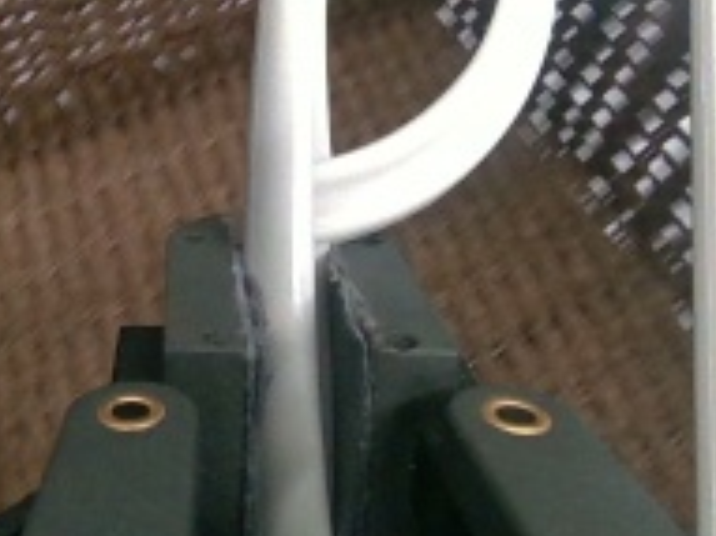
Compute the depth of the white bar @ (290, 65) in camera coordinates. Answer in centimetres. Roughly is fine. 12cm.
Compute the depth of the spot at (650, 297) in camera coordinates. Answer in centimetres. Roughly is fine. 33cm.
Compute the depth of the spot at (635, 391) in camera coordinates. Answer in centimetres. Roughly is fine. 31cm.
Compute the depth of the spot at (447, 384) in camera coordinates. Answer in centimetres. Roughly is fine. 8cm.
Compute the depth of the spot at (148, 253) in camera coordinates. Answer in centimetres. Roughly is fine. 31cm.
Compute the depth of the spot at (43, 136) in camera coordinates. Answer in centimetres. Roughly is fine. 33cm.
